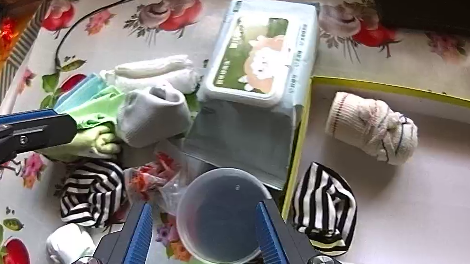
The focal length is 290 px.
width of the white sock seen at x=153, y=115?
approximately 2.1 inches

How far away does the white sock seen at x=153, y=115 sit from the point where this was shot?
approximately 10.3 inches

